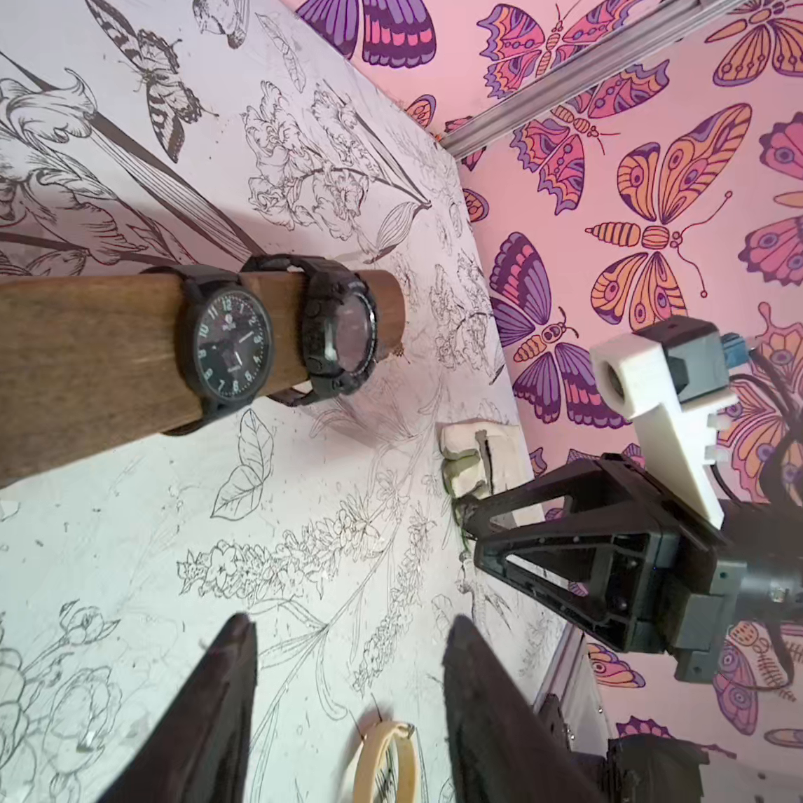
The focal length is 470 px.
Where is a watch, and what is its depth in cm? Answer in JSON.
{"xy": [341, 305], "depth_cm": 21.2}
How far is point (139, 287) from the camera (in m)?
0.15
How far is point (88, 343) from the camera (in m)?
0.14
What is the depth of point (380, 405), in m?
0.42
